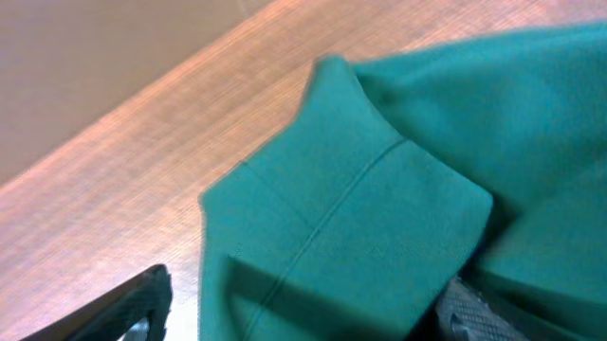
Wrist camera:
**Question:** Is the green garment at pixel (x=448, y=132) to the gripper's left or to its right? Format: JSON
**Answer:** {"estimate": "right"}

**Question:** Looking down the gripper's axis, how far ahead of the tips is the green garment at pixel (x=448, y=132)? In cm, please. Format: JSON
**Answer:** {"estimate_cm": 7}

